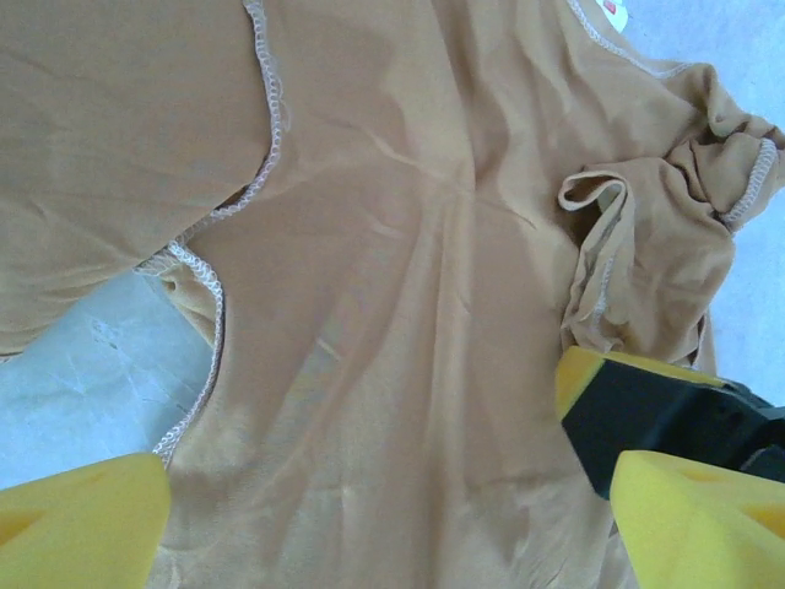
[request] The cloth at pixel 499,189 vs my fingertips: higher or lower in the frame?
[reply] higher
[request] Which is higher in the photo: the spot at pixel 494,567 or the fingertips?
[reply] the fingertips
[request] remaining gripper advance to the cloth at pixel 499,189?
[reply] 15.4 cm
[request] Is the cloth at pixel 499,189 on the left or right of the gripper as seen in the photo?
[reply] right
